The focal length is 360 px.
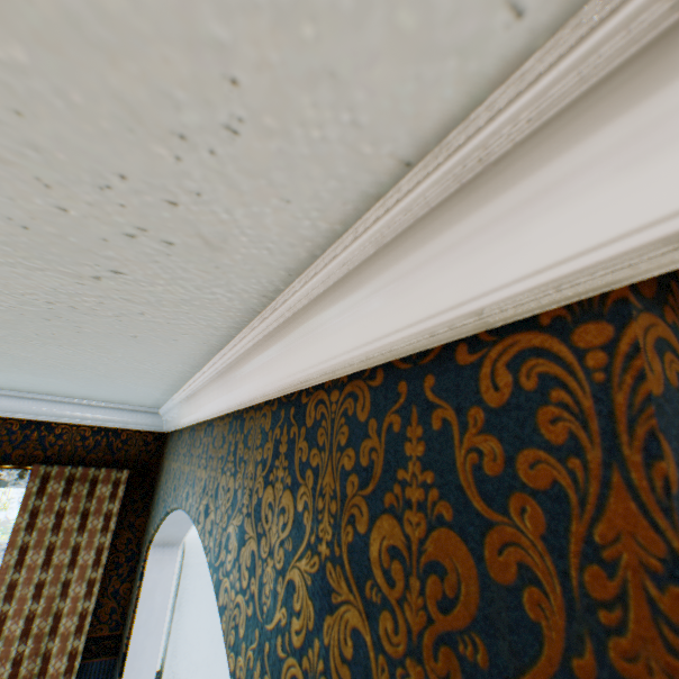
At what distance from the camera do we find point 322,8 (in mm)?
333

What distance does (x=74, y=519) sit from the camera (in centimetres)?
310

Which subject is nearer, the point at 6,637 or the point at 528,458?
the point at 528,458

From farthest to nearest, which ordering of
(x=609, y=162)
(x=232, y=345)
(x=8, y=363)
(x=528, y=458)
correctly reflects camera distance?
(x=8, y=363), (x=232, y=345), (x=528, y=458), (x=609, y=162)

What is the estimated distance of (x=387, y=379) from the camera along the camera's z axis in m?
0.66

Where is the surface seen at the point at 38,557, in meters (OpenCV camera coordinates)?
(-2.46, 1.78, 2.93)

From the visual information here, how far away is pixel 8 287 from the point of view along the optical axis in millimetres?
990

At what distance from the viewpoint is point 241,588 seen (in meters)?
1.04

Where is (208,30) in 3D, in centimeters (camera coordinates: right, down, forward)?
(-13, -31, 36)

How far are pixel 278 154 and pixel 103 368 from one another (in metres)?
1.90

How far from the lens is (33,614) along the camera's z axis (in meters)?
2.83

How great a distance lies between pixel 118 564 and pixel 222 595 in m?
2.91

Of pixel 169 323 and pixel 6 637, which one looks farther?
pixel 6 637

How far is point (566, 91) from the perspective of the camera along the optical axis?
13.5 inches

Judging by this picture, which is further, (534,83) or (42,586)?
(42,586)

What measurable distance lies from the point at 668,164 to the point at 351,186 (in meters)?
0.36

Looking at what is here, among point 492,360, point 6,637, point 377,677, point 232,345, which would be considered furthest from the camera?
point 6,637

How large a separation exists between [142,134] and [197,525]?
1699 millimetres

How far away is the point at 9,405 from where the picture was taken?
10.2ft

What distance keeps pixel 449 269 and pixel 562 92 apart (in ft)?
0.72

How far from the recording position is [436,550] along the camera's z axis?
480 mm

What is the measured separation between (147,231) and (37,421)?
141 inches

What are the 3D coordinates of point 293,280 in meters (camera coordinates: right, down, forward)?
(-0.11, -0.14, 0.84)
